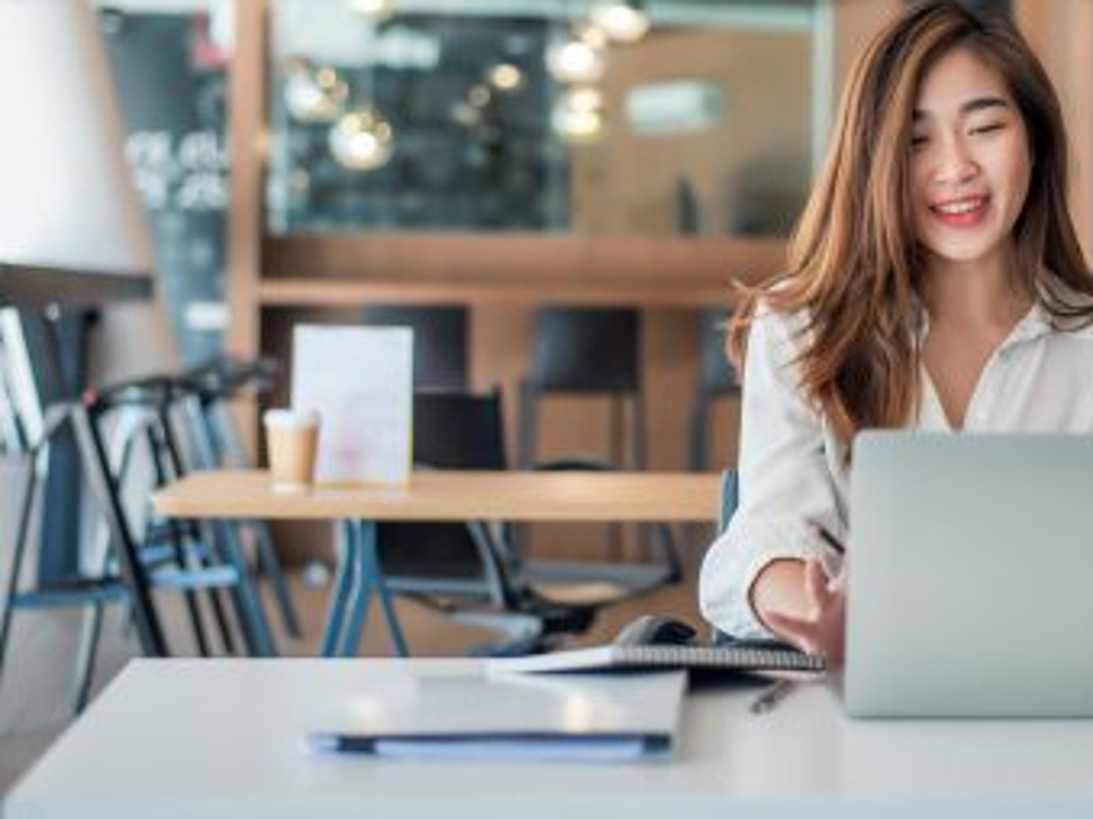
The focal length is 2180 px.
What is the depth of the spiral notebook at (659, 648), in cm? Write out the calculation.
Endpoints: (490, 661), (822, 658)
Physical size: about 25.6 cm
Size in the image = sqrt((822 - 490)^2 + (661 - 658)^2) = 332 px
Distance from the camera = focal length * physical size / size in the image = 2180 * 25.6 / 332 = 168.1 cm
